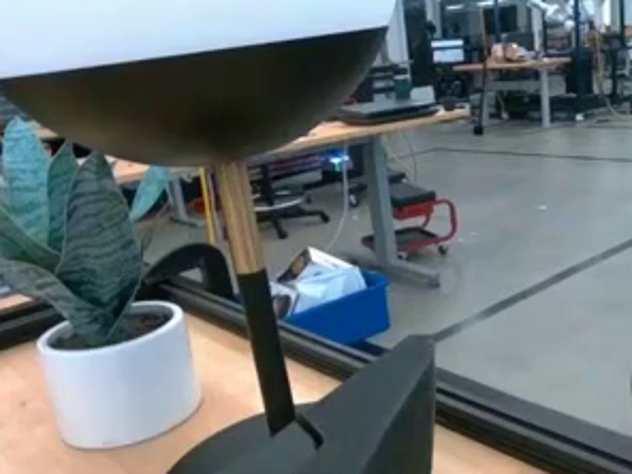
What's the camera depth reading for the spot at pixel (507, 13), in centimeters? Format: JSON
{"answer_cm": 502}
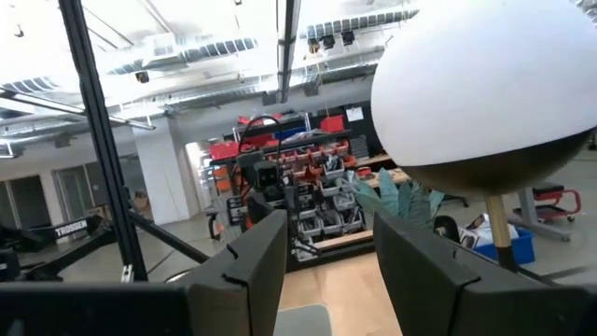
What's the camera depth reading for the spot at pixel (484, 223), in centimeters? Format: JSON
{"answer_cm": 230}
